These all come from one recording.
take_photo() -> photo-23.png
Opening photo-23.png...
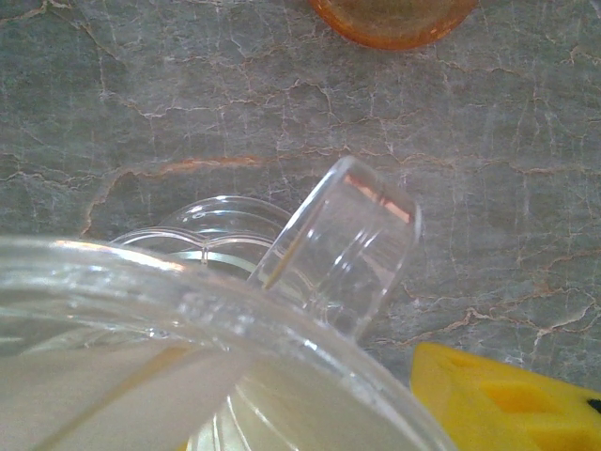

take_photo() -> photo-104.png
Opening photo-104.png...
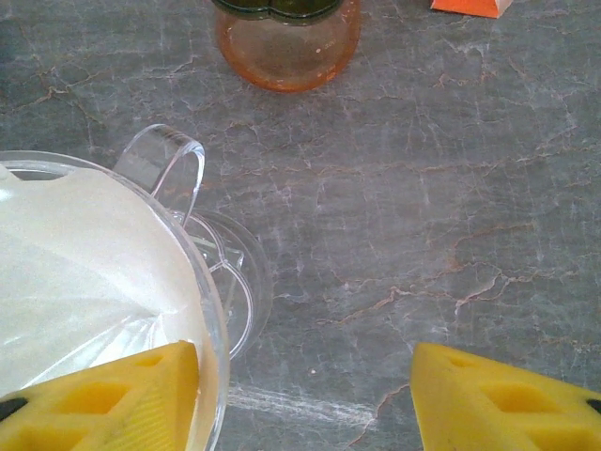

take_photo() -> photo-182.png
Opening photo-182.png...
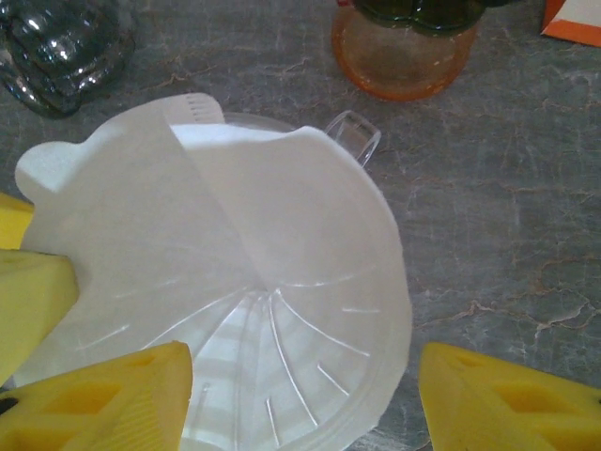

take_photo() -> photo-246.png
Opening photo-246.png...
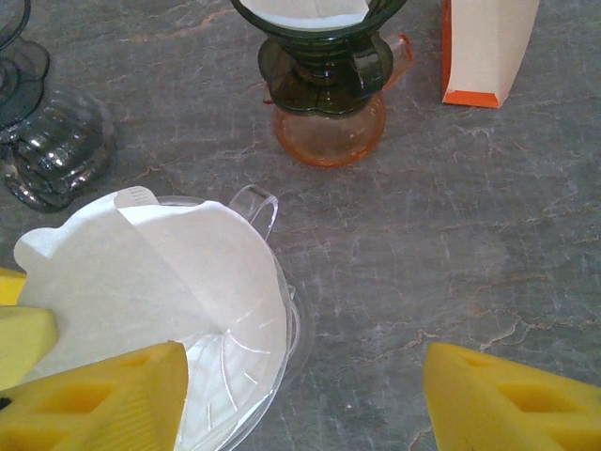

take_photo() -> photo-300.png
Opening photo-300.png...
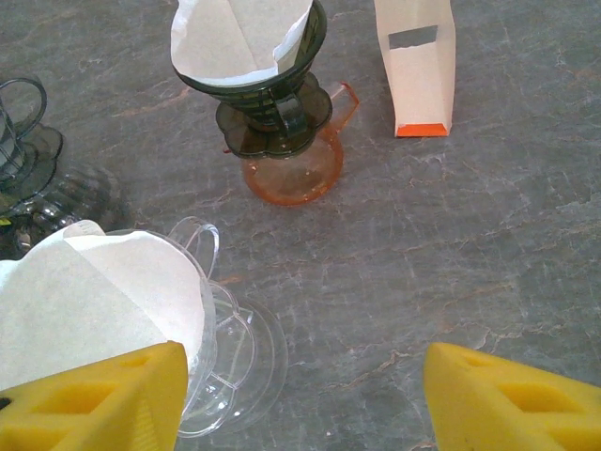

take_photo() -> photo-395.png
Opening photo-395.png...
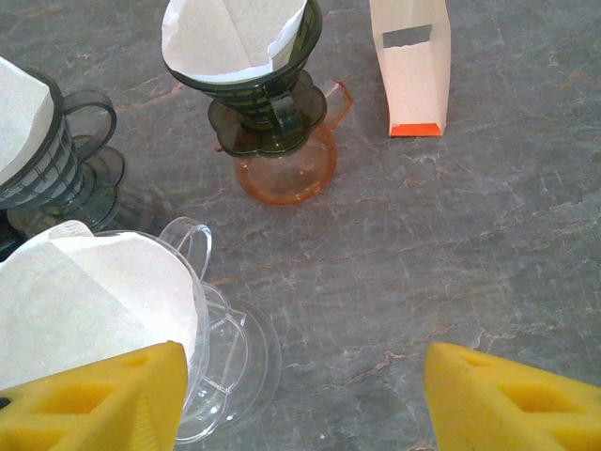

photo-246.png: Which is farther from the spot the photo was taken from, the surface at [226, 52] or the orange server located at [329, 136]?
It would be the surface at [226, 52].

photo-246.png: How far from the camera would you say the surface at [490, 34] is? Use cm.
I'd say 28.4cm.

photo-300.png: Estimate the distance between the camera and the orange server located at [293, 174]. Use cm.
Somewhere near 37.1cm.

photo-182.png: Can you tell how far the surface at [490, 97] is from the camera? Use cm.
About 27.9cm from the camera.

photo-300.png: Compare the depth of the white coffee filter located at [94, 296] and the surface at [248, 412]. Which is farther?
The surface at [248, 412], I'd say.

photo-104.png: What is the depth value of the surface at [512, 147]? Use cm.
The depth is 27.1cm.

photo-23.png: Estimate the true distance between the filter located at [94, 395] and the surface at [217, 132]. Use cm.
Close to 15.6cm.

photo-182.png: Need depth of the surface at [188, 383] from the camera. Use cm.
Somewhere near 9.2cm.

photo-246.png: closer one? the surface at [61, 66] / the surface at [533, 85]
The surface at [533, 85], by the look of it.

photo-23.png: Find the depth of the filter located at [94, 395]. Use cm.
About 6.8cm from the camera.

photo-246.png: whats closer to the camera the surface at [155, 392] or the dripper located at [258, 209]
The surface at [155, 392] is closest.

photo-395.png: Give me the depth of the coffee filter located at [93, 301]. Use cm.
The coffee filter located at [93, 301] sits about 18.0cm away.

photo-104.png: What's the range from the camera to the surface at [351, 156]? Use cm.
About 26.9cm.

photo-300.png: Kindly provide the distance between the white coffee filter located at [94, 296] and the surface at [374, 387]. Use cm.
Best guess: 21.6cm.

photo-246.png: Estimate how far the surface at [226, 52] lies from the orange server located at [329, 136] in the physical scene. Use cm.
Looks like 15.6cm.

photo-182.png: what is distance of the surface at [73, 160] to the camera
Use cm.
About 9.6cm from the camera.

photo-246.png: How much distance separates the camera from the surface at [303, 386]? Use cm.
It's roughly 29.0cm from the lens.

